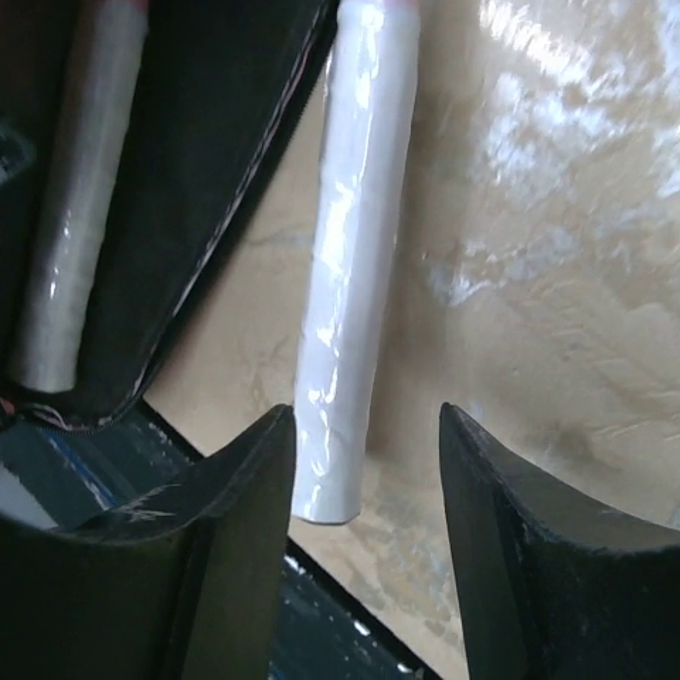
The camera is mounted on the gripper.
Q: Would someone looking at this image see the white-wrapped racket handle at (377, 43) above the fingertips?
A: Yes.
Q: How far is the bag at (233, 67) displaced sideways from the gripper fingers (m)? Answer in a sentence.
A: The lateral offset of the bag at (233, 67) from the gripper fingertips is 0.052 m left.
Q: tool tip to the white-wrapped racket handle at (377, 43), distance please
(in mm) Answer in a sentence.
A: The distance separating the white-wrapped racket handle at (377, 43) from the fingertips is 105 mm.
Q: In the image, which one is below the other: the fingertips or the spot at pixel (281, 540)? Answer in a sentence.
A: The spot at pixel (281, 540) appears below the fingertips in the image.
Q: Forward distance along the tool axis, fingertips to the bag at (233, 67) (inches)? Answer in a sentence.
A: For the fingertips to be even with the bag at (233, 67), the arm must advance 5.4 in.
